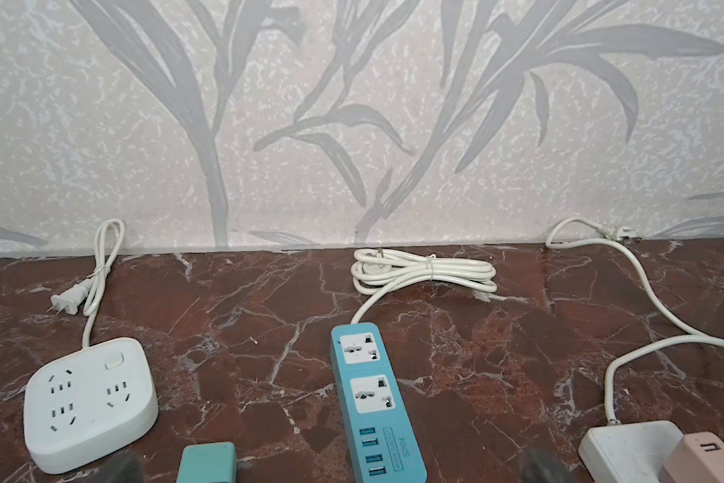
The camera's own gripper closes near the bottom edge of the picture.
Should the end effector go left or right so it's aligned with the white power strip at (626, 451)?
right

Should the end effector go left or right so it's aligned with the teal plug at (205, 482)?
left

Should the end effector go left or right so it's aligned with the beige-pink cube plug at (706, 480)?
right

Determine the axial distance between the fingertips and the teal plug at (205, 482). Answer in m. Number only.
0.142

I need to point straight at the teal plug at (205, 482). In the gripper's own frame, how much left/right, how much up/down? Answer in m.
left: 0.090; down: 0.204

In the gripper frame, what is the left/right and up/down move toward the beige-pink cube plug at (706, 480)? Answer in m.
right: 0.250; down: 0.173

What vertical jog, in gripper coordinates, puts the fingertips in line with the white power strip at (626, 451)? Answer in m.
down: 0.205

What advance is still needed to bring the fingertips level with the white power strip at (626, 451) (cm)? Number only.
16.4

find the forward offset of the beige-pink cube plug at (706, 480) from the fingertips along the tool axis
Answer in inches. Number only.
4.7

